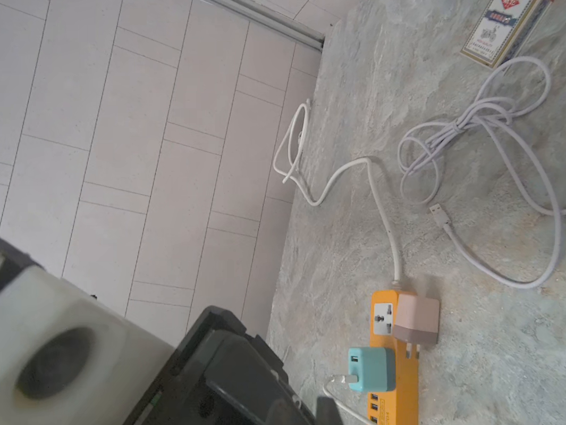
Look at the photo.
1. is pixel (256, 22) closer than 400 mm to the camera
No
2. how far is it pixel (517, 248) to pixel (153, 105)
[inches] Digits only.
28.6
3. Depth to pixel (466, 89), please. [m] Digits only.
0.402
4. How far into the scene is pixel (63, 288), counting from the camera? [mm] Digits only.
117
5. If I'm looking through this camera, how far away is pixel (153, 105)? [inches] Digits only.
31.0
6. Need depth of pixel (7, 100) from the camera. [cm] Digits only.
70.8
